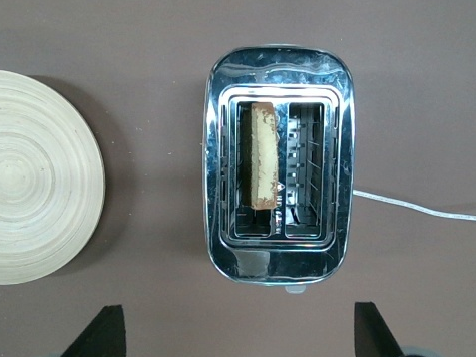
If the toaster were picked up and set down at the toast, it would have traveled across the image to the left.
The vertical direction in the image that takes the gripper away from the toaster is down.
